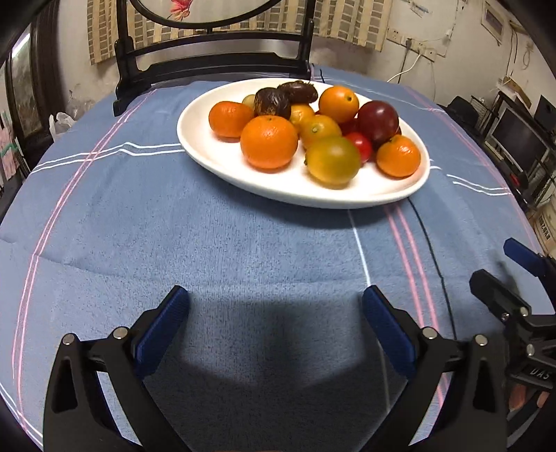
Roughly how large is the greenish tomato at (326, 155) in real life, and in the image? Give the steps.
Actual size ≈ 4.0 cm
Endpoints: (312, 143), (353, 178)
Apparent size = sqrt((353 - 312)^2 + (178 - 143)^2) = 54 px
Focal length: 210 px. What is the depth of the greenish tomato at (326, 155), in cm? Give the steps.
Depth = focal length * actual size / apparent size = 210 * 4.0 / 54 = 15.6 cm
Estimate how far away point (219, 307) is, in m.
0.109
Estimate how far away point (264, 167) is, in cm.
15.9
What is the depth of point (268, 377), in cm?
8.9
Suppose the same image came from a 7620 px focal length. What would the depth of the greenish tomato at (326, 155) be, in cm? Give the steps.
Depth = focal length * actual size / apparent size = 7620 * 4.0 / 54 = 564.4 cm
